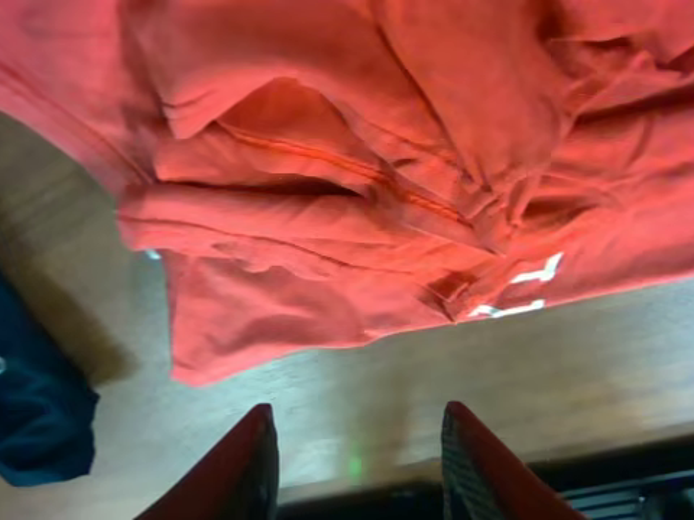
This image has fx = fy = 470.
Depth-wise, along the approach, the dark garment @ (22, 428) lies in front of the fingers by fourteen centimetres.
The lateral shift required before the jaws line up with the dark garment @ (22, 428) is twenty-one centimetres to the left.
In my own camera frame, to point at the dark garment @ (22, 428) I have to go down.
